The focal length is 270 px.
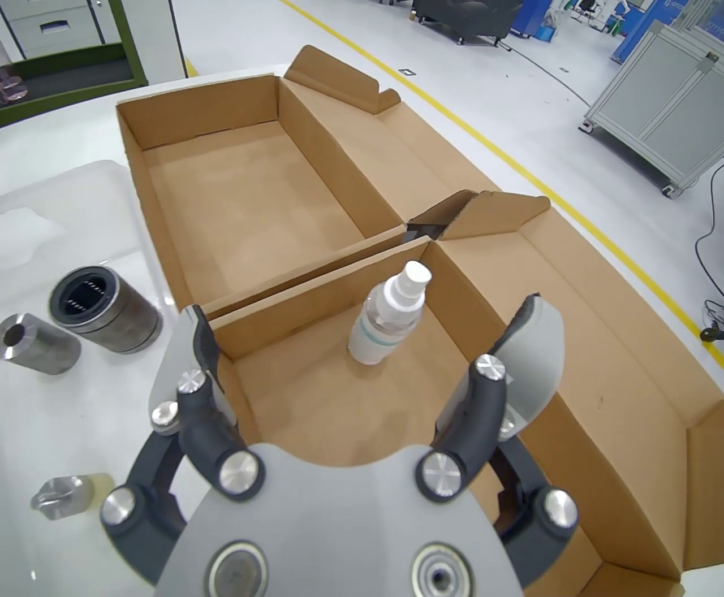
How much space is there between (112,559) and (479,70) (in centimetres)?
355.1

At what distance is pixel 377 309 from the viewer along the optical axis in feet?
0.581

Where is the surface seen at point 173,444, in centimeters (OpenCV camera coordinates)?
(-5.3, 4.6, 7.8)

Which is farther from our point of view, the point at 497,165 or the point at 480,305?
the point at 497,165

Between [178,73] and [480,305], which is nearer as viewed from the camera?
[480,305]

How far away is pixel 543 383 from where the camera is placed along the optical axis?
0.082m

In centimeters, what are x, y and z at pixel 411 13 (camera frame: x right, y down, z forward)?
(71.1, -325.5, 295.5)

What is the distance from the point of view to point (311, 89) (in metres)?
0.408

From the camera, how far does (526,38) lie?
3665mm

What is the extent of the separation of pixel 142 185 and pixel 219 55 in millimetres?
2271

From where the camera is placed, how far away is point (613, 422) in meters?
0.206

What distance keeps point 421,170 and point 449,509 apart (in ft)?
1.417

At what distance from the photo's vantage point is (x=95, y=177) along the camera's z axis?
0.215 metres

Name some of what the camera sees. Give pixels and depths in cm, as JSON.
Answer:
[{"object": "upright spray bottle", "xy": [390, 316], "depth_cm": 17.1}]

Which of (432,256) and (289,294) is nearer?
(289,294)

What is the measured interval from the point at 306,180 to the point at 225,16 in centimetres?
309.2

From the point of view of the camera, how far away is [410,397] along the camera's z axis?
248 millimetres

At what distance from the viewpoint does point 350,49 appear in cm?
216.7
